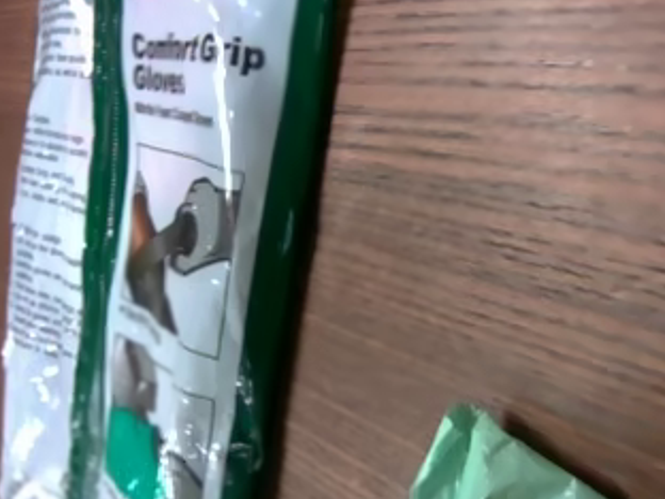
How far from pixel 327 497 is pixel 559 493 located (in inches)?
2.27

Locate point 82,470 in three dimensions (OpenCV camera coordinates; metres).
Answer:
(-0.069, 0.062, 0.204)

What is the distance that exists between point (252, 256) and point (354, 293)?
0.90 inches

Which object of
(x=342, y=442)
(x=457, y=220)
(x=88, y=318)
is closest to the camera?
(x=457, y=220)

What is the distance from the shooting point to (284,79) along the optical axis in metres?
0.136

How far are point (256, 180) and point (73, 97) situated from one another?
0.281ft

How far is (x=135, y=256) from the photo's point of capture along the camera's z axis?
17.6 cm

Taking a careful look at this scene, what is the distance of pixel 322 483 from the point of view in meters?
0.138

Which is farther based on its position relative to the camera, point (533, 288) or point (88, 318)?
point (88, 318)

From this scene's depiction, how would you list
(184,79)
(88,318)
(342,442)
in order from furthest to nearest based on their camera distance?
(88,318), (184,79), (342,442)

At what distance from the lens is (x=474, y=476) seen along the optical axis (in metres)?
0.103

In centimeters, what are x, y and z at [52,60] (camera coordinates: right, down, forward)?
(-7.5, -5.1, 20.9)

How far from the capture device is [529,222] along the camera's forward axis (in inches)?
3.95

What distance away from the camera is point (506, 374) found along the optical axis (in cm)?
10.3

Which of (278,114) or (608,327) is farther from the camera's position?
(278,114)

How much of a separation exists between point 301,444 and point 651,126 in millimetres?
94

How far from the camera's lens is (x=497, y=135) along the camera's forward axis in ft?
0.346

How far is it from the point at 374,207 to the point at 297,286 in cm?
2.7

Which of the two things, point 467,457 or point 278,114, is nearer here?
point 467,457

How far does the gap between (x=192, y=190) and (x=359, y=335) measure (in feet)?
0.166

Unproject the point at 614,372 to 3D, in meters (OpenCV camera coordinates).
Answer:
(0.038, 0.017, 0.089)

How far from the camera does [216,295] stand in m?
0.146

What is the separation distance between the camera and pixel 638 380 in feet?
0.281
